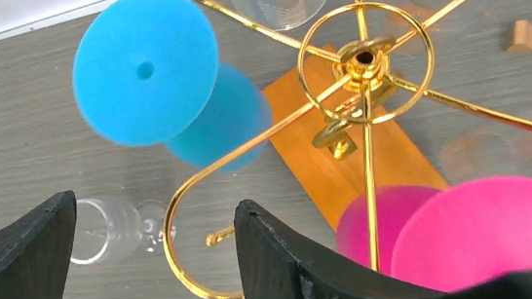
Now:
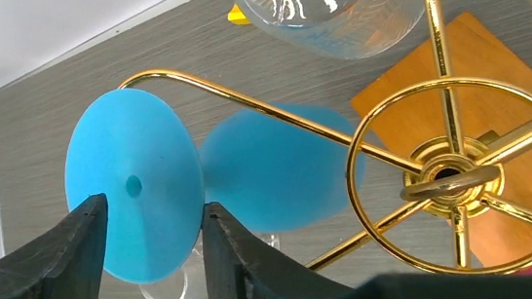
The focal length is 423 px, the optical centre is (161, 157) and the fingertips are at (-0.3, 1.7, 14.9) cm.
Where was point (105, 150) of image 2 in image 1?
[121, 42]
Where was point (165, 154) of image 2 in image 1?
[183, 41]
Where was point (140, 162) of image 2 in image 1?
[157, 49]
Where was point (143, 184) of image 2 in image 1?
[156, 67]
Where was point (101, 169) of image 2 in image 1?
[115, 58]
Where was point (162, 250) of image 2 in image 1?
[168, 113]
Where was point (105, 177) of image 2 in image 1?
[117, 65]
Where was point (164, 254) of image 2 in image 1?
[170, 116]
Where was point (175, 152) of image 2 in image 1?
[188, 38]
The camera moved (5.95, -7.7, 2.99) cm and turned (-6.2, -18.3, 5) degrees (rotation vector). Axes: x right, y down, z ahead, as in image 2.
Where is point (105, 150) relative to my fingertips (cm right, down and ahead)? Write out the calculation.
Match in image 1: (121, 42)
Lens distortion: small
With the camera's turn undone = (121, 42) rotated by (6.2, 18.3, -5) degrees = (246, -14)
Parallax in y = -14 - 150 = -164 px
Pixels from centre = -14 - 157 = -171 px
Depth = (focal length * move down - pixels from centre * move ahead) / parallax = (423 * (-7.7) - (-171) * 2.99) / (-164) = (-3257.1 - (-511.29)) / (-164) = -2745.81 / (-164) = 16.7 cm
Right of the camera = (x - centre x) * depth / focal length = (105 - 161) * 16.7 / 423 = -2.2 cm
Down from the camera = (y - centre y) * depth / focal length = (150 - 157) * 16.7 / 423 = -0.3 cm
Offset = (right, down, depth) - fingertips = (-2.2, -0.3, 16.7) - (-0.3, 1.7, 14.9) = (-1.9, -2.0, 1.8) cm
Between the fingers? no
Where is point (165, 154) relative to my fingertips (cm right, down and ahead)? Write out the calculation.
Match in image 1: (183, 41)
Lens distortion: small
With the camera's turn undone = (183, 41) rotated by (6.2, 18.3, -5) degrees = (315, -28)
Parallax in y = -28 - 154 = -182 px
Pixels from centre = -28 - 157 = -185 px
Depth = (focal length * move down - pixels from centre * move ahead) / parallax = (423 * (-7.7) - (-185) * 2.99) / (-182) = (-3257.1 - (-553.15)) / (-182) = -2703.95 / (-182) = 14.9 cm
Right of the camera = (x - centre x) * depth / focal length = (165 - 161) * 14.9 / 423 = 0.1 cm
Down from the camera = (y - centre y) * depth / focal length = (154 - 157) * 14.9 / 423 = -0.1 cm
Offset = (right, down, depth) - fingertips = (0.1, -0.1, 14.9) - (-0.3, 1.7, 14.9) = (0.4, -1.8, 0.0) cm
Between the fingers? maybe
